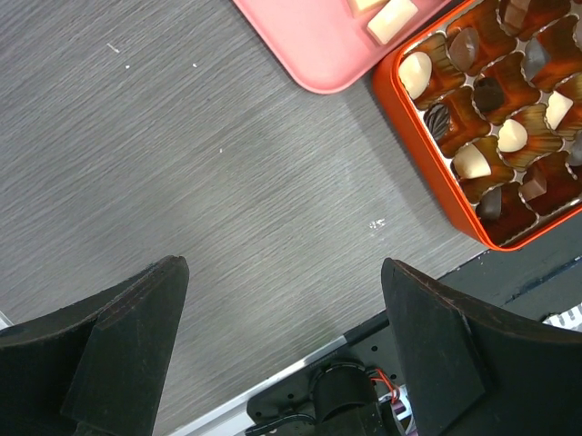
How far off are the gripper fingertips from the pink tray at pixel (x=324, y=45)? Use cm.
approximately 21.8 centimetres
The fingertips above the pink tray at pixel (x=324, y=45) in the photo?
no
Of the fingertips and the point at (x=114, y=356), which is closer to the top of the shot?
the fingertips
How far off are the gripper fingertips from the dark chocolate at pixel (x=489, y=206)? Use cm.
approximately 23.4 centimetres
